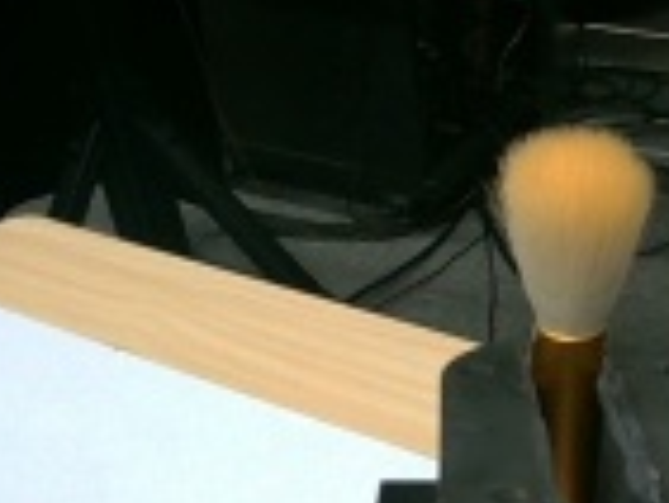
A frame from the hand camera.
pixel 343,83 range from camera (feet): 5.7
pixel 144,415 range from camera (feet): 1.6
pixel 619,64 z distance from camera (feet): 7.6
